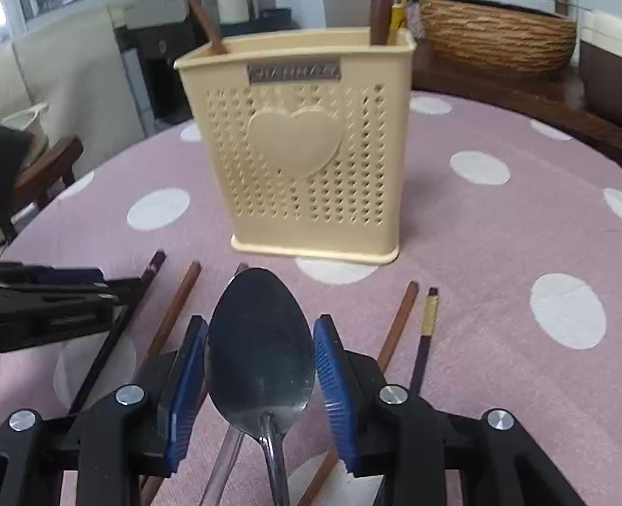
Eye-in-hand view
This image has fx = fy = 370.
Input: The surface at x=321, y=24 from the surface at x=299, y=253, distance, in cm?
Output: roughly 76.6 cm
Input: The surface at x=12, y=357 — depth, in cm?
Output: roughly 21.2 cm
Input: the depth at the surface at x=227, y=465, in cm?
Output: roughly 16.4 cm
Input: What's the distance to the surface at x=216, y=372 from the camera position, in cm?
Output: roughly 11.0 cm
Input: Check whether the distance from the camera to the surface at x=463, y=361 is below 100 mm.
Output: no
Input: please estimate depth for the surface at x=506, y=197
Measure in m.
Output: roughly 0.319 m
